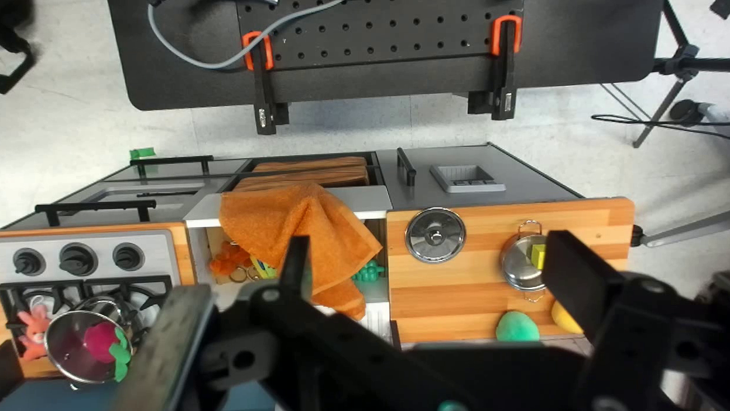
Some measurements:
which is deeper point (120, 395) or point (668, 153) Point (668, 153).
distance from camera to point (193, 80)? 0.625 metres.
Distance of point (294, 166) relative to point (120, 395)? 1.111 metres.
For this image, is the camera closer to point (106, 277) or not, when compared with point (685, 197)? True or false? True.
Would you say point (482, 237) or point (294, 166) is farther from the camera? Point (294, 166).
